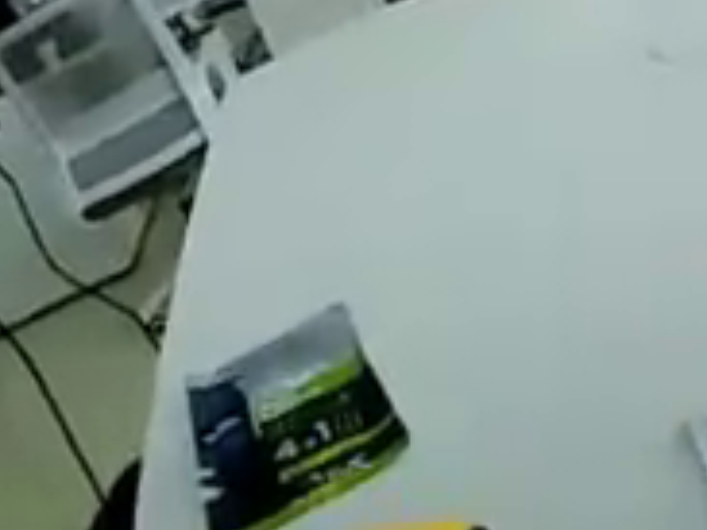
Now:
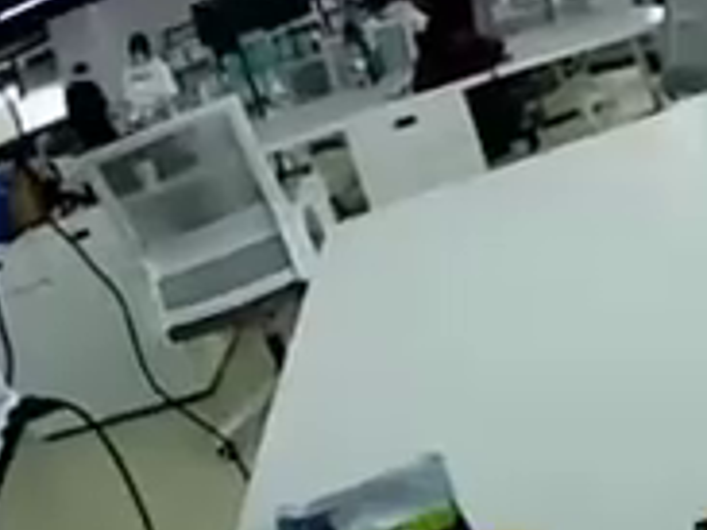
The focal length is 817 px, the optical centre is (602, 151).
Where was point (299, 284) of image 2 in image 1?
[203, 145]
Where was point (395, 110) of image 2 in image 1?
out of view
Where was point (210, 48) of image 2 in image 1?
out of view
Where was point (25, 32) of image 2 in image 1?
out of view
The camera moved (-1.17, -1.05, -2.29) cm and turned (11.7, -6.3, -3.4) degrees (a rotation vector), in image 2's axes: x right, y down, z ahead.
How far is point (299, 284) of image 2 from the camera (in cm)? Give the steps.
In image 1: (203, 145)
Lens distortion: too large to triangulate
Depth: about 192.1 cm
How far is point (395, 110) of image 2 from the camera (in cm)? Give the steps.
In image 1: out of view, so can't triangulate
Depth: about 248.8 cm
